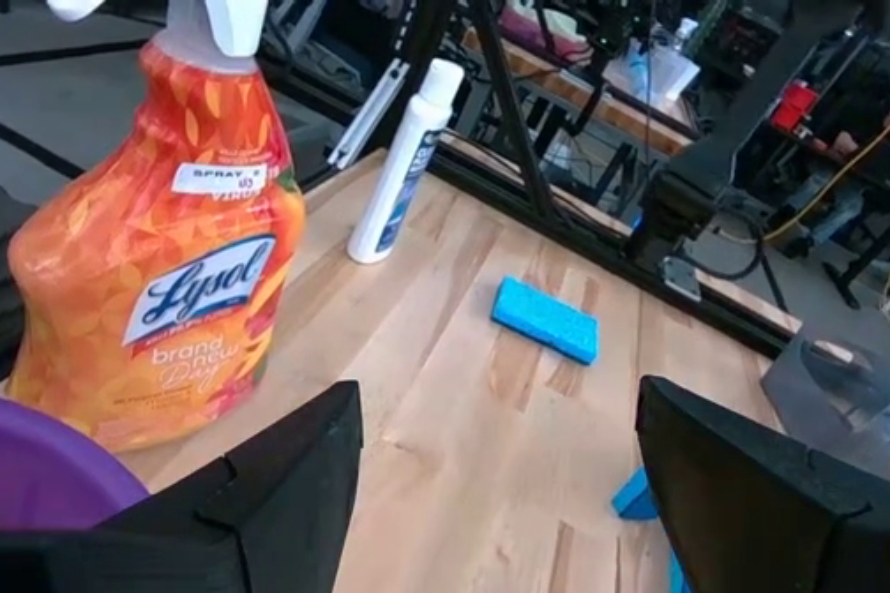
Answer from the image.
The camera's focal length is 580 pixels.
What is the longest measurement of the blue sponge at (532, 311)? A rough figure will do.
~0.10 meters

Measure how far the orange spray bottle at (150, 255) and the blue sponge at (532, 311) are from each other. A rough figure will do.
~0.37 meters

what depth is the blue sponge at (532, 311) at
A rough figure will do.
~0.54 meters

